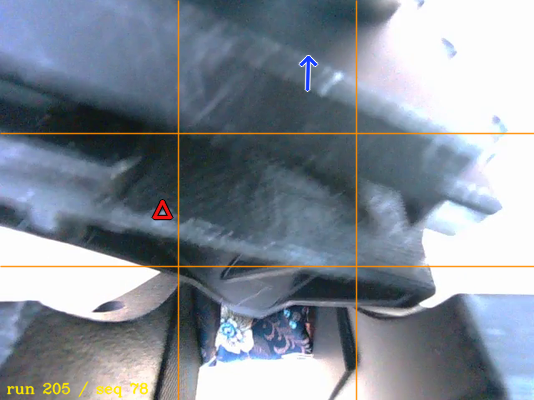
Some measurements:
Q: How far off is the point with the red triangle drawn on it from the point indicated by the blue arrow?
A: 2.5 cm
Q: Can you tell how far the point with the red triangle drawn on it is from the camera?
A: 4.2 cm
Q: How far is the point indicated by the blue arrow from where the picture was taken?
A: 2.9 cm
